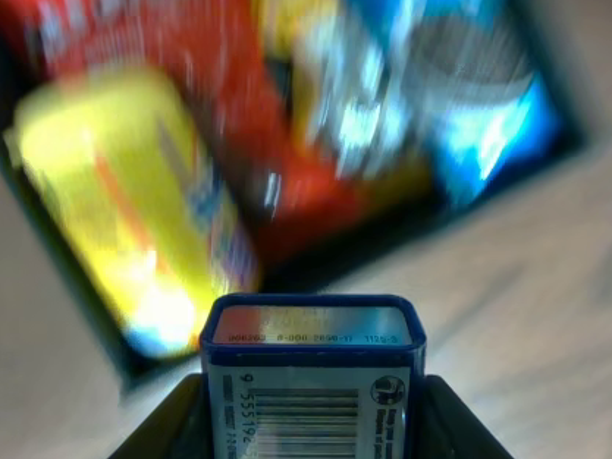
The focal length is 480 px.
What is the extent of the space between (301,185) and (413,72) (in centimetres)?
6.3

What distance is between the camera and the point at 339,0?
181mm

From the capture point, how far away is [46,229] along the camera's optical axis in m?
0.159

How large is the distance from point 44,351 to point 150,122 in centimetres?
14.7

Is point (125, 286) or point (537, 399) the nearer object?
point (125, 286)

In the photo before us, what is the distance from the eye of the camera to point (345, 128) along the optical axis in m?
0.203

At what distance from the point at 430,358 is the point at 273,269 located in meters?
0.109

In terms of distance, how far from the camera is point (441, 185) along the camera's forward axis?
0.186 meters

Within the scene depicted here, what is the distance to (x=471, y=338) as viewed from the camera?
25.6 cm

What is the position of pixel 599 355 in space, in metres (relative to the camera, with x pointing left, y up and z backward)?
(-0.165, -0.071, -0.265)

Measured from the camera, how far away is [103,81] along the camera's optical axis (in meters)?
0.153

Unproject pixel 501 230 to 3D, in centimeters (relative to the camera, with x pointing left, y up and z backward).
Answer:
(-10.5, -0.1, -25.5)

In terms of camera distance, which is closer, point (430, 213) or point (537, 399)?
point (430, 213)

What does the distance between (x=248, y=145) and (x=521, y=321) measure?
6.94 inches

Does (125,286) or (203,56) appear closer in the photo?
(125,286)

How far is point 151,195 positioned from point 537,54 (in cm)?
14.4

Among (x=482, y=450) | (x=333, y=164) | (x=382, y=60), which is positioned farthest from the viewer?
(x=333, y=164)

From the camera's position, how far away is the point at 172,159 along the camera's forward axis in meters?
0.155

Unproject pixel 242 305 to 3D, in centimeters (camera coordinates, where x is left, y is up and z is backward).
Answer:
(1.2, -1.4, -8.8)

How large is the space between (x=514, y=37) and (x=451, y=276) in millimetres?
127

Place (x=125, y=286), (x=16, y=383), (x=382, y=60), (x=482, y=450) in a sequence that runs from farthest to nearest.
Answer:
(x=16, y=383) → (x=382, y=60) → (x=125, y=286) → (x=482, y=450)

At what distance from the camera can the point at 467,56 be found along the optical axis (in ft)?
0.532

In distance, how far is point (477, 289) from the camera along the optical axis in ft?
0.838
